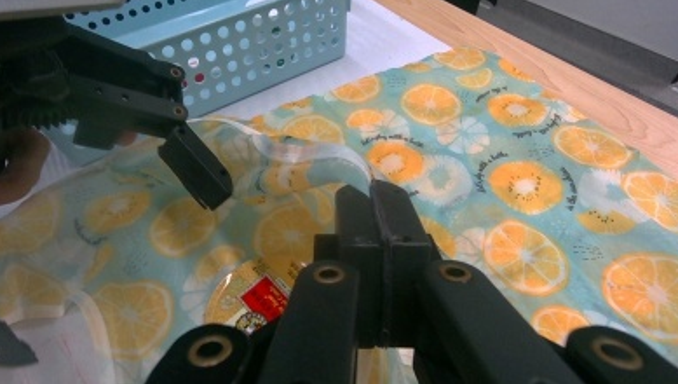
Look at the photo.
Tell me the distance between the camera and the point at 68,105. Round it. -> 6 inches
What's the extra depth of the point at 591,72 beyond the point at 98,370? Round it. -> 46 inches
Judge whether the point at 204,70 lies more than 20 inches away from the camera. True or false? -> false
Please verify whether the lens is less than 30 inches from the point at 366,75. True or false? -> true
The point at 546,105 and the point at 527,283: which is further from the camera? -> the point at 546,105
